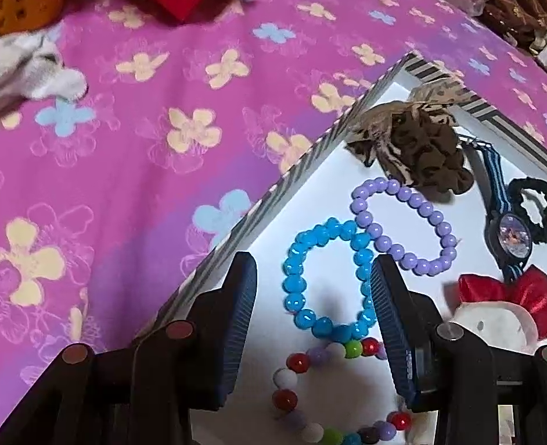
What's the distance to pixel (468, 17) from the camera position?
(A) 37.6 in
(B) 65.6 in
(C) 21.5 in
(C) 21.5 in
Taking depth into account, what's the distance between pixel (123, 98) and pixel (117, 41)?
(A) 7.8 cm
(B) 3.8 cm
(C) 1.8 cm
(A) 7.8 cm
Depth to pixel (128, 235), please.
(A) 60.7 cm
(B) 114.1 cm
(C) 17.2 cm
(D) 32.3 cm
(C) 17.2 cm
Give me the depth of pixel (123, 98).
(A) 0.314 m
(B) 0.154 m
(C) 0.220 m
(C) 0.220 m
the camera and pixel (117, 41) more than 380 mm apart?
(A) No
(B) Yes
(A) No
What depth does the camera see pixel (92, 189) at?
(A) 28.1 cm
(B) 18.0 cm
(B) 18.0 cm
